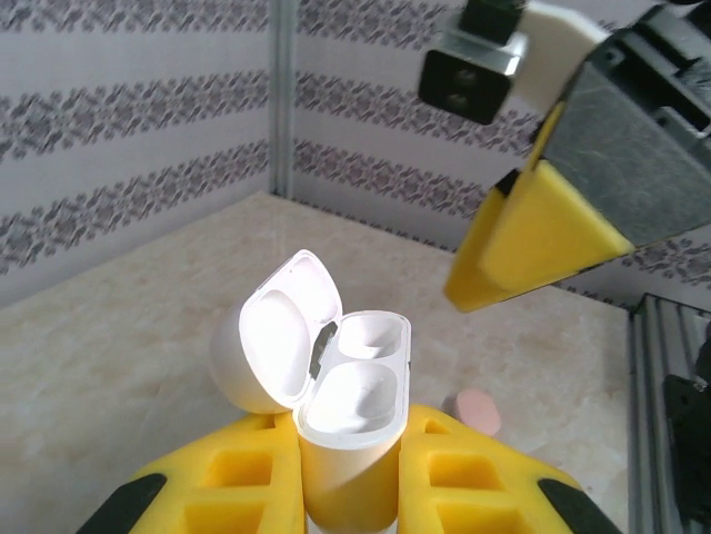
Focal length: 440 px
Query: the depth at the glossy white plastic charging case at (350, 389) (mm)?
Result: 88
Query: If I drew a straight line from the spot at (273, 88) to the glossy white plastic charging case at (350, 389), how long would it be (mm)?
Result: 879
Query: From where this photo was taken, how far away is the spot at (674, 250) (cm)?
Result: 66.4
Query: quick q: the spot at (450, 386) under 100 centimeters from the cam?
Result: yes
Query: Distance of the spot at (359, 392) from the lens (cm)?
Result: 8.8
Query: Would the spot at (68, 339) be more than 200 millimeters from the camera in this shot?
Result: yes
